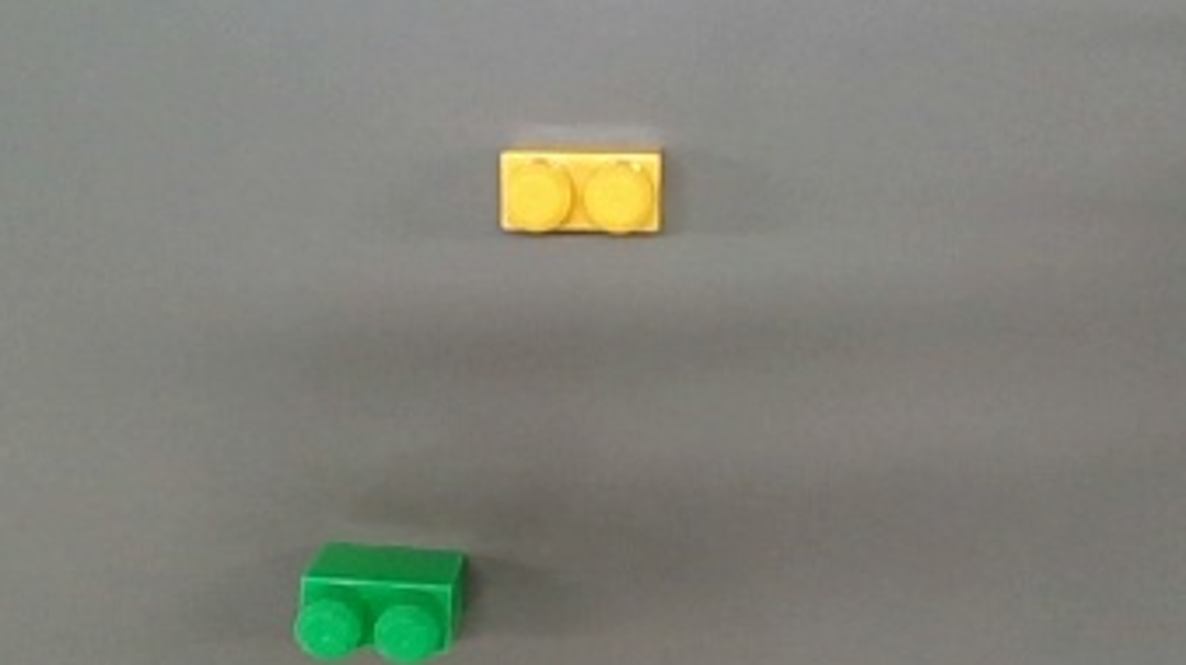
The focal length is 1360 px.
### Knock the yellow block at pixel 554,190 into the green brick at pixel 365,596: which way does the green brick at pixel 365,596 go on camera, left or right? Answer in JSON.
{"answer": "left"}

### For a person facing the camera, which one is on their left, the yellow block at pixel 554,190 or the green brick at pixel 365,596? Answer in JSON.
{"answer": "the yellow block"}

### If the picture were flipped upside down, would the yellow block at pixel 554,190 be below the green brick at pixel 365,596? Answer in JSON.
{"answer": "yes"}

